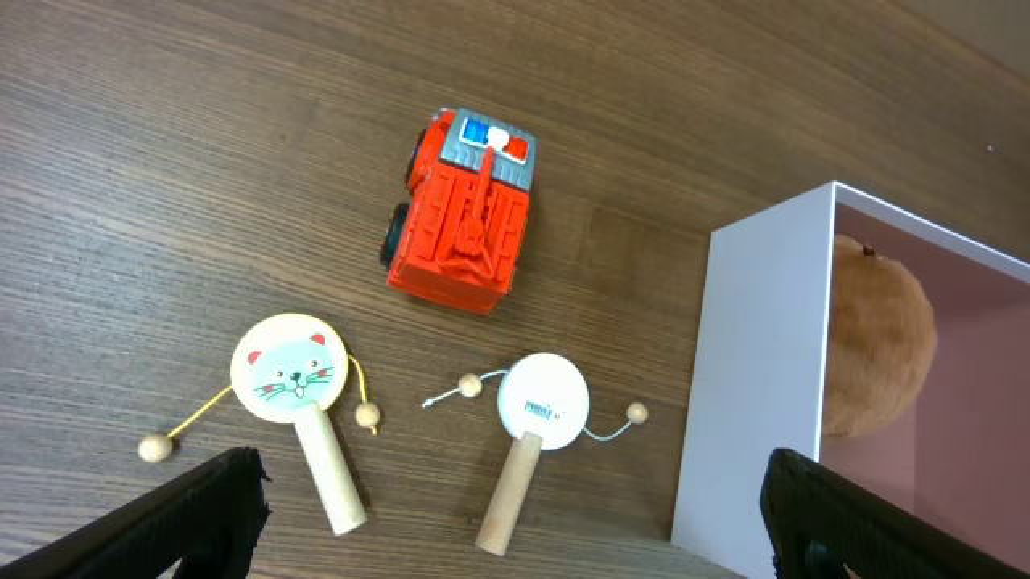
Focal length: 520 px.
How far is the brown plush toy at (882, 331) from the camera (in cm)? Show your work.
Actual size ≈ 8.5 cm
Edges: (876, 428), (887, 259)
Size in pixels = sqrt((887 - 876)^2 + (428 - 259)^2) = 169 px
Depth = focal length * actual size / size in pixels = 520 * 8.5 / 169 = 26.2 cm
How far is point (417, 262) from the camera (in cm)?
20.6
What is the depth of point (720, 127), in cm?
35.9
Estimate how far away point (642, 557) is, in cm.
28.4
